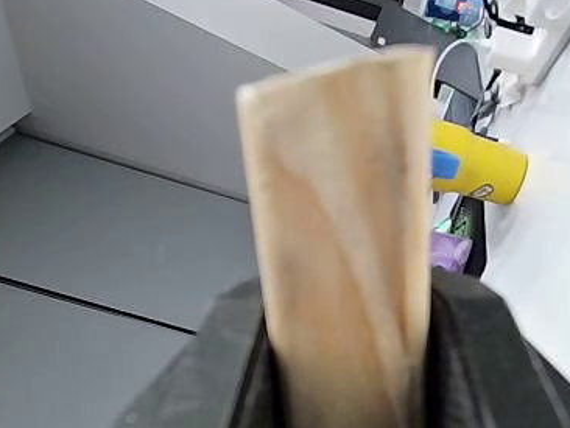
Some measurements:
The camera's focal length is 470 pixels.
estimated depth of point (402, 312)	7 centimeters
the bar near (341, 335) camera range	7 centimeters
viewer distance to point (397, 232)	6 centimeters
farther of point (179, 358) and point (541, 11)	point (541, 11)
range point (402, 312) to the bar near (341, 335)	1 centimeter
point (410, 145) distance from lens	6 centimeters
point-to-point distance point (541, 11)–point (548, 100)	9 centimeters
straight-line distance point (179, 358) to point (397, 232)	4 centimeters
